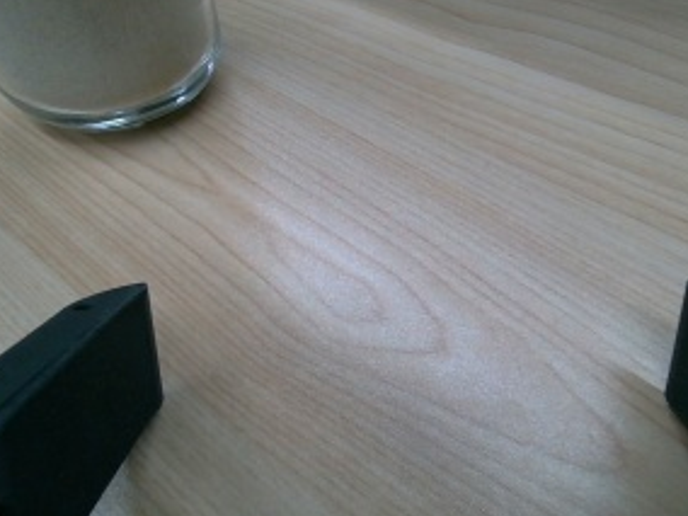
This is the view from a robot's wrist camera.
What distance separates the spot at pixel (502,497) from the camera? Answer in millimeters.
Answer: I'd estimate 105 millimeters.
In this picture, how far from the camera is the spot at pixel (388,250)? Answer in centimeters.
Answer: It's roughly 14.5 centimeters from the lens.
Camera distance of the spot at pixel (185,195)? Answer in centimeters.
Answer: Roughly 16.1 centimeters from the viewpoint.
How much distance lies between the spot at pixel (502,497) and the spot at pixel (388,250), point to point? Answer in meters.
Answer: It's about 0.068 meters.
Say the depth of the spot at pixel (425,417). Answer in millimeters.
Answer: About 116 millimeters.
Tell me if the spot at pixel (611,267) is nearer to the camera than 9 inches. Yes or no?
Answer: yes
